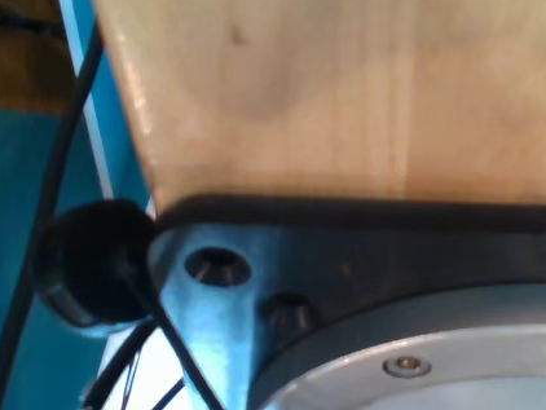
Query: Pixel [381, 29] or pixel [523, 252], which one's closer?
Result: Closer: pixel [381, 29]
Query: What depth does the camera see pixel [298, 105] at? In centimetres, please.
Result: Pixel [298, 105] sits about 11.7 centimetres away.
Query: Between pixel [282, 177] and pixel [381, 29], what's the distance? In centimetres, please.
Result: approx 3.3 centimetres
Query: If I'm looking through this camera, how far away is pixel [282, 177]? In centimetres, please.
Result: I'd say 12.9 centimetres.
Query: Need depth of pixel [479, 333] from the camera. In centimetres, please.
Result: It's about 12.9 centimetres away.
Query: What's the depth to pixel [476, 331]? In centimetres, please.
Result: Somewhere near 12.9 centimetres.
Query: Can you measure pixel [298, 105] to pixel [479, 333]? In centimetres, please.
Result: ~4.9 centimetres
